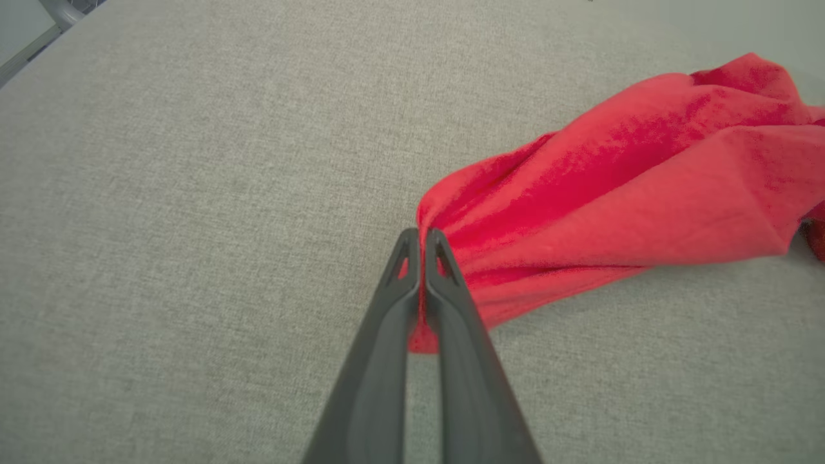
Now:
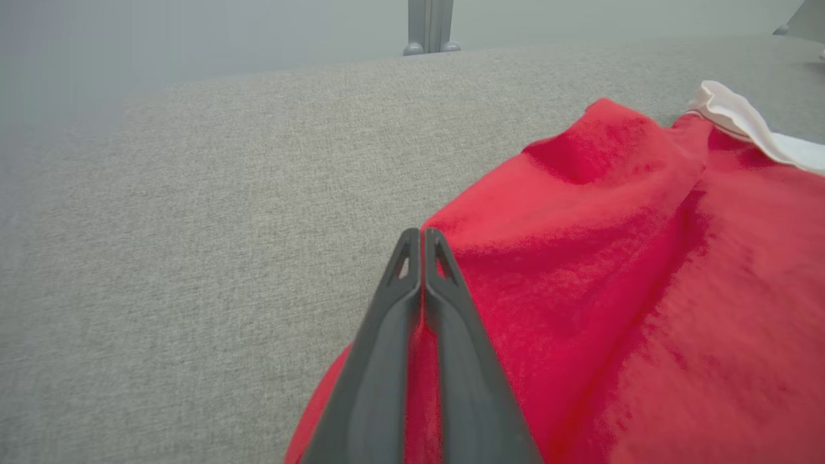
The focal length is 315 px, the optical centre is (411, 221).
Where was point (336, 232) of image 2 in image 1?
[504, 68]
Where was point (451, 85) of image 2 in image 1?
[604, 19]
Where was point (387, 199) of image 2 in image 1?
[542, 64]
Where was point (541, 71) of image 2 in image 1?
[678, 38]
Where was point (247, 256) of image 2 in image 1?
[443, 60]
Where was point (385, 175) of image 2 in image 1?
[544, 51]
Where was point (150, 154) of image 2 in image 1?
out of view
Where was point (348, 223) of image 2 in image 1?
[513, 67]
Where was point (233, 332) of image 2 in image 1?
[431, 93]
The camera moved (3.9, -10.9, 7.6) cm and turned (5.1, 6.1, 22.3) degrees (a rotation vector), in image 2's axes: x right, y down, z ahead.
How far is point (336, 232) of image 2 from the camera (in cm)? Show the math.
Same point in image 1: (504, 68)
Lens distortion: small
Without the rotation = (504, 68) rotated by (-5.1, -6.1, -22.3) degrees = (411, 87)
Shift in y = 87 - 232 = -145 px
Pixels from centre = 87 - 221 = -134 px
Depth = (focal length * move down - pixels from centre * move ahead) / shift = (315 * (-10.9) - (-134) * 7.6) / (-145) = (-3433.5 - (-1018.4)) / (-145) = -2415.1 / (-145) = 16.7 cm
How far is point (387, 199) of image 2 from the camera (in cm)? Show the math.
Same point in image 1: (542, 64)
Lens distortion: small
Without the rotation = (542, 64) rotated by (-5.1, -6.1, -22.3) degrees = (442, 72)
Shift in y = 72 - 199 = -127 px
Pixels from centre = 72 - 221 = -149 px
Depth = (focal length * move down - pixels from centre * move ahead) / shift = (315 * (-10.9) - (-149) * 7.6) / (-127) = (-3433.5 - (-1132.4)) / (-127) = -2301.1 / (-127) = 18.1 cm
